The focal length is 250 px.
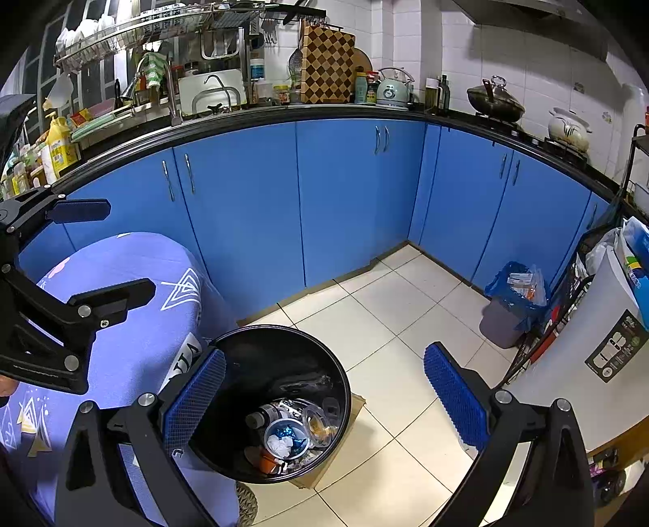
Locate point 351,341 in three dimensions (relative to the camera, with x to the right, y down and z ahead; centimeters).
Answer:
(10.8, 25.7, 94.8)

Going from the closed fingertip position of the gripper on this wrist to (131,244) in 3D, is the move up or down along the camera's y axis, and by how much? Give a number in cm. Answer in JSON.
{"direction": "up", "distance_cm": 10.2}

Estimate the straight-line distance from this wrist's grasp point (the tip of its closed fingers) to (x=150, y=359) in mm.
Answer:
222

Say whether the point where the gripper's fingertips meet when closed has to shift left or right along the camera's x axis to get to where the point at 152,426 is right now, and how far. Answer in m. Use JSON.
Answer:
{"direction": "left", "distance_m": 0.052}

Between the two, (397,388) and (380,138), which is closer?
(397,388)

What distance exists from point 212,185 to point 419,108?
50.75 inches

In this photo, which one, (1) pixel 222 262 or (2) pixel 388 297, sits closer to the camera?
(1) pixel 222 262

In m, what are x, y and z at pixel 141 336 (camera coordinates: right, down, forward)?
(-0.224, 0.076, 0.240)

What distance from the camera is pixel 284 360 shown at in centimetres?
38.8

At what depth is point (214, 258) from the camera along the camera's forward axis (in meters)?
0.751

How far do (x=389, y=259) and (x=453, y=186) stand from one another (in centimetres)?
53.6

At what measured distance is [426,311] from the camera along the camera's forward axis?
3.471ft

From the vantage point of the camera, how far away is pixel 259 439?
398 mm

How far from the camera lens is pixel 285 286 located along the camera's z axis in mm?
1025

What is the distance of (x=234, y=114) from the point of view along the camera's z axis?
1.898 feet

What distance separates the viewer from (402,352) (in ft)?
2.946

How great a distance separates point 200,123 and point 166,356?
584 millimetres

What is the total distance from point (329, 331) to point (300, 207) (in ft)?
1.619

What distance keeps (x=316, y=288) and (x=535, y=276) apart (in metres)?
0.988

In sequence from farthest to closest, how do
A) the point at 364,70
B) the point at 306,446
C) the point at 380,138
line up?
the point at 364,70 > the point at 380,138 > the point at 306,446

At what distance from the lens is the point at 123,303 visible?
0.317 ft

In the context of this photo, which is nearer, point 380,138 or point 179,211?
point 179,211

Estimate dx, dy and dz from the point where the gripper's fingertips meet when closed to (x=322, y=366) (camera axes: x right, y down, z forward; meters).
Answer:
(-0.004, 0.093, 0.207)

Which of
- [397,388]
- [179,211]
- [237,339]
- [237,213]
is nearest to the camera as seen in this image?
[237,339]

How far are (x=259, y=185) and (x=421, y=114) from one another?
846 mm

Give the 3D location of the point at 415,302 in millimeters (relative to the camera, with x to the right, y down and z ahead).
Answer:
(422, 127, 1100)

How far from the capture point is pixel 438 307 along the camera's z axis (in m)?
1.076
